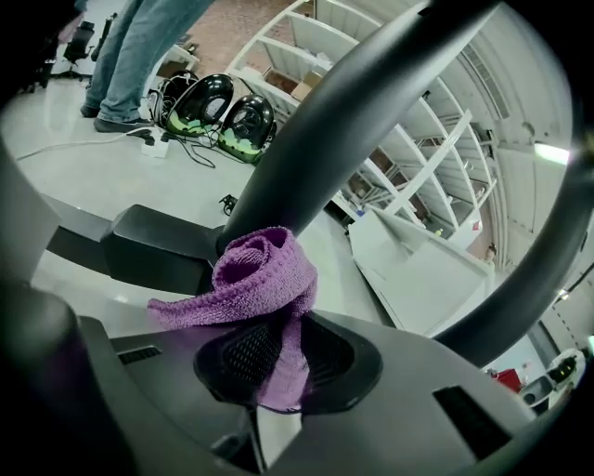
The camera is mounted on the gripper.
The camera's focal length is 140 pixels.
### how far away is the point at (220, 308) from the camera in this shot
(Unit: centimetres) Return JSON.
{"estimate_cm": 7.3}

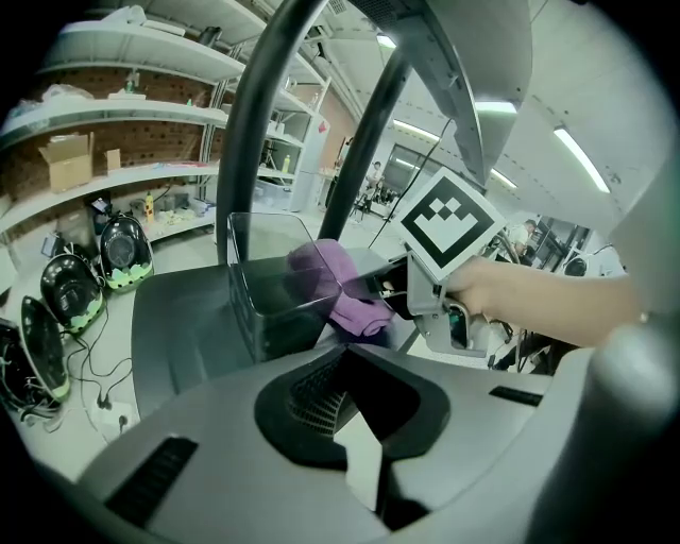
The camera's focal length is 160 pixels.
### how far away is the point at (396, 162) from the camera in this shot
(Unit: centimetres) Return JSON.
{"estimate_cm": 480.1}

